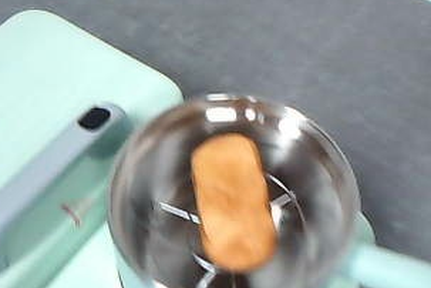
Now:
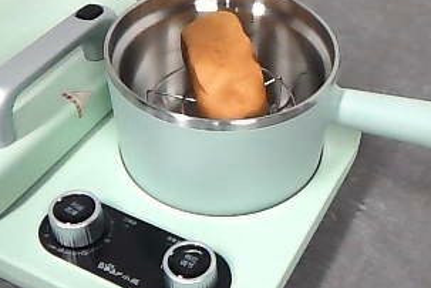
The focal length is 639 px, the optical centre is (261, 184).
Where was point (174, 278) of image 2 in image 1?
out of view
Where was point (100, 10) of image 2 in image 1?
[105, 115]
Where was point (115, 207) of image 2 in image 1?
out of view
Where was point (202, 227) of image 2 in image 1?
out of view
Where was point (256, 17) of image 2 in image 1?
[275, 142]
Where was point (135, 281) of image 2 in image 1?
out of view
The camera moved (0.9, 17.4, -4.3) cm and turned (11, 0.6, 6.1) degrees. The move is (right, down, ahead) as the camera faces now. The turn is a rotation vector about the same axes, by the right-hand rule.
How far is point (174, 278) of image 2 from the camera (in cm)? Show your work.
In image 1: out of view, so can't triangulate
Estimated depth ≈ 38.0 cm
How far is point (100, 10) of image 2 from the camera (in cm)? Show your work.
In image 1: (105, 115)
Lens distortion: small
Without the rotation = (105, 115) rotated by (-11, -0.6, -6.1) degrees = (98, 255)
Disparity in y = 255 - 10 = 245 px
Pixels from centre = 255 - 184 = 71 px
Depth = (focal length · move down - pixels from centre · move ahead) / disparity = (639 · 17.4 - 71 · (-4.3)) / 245 = (11118.6 - (-305.3)) / 245 = 11423.9 / 245 = 46.6 cm
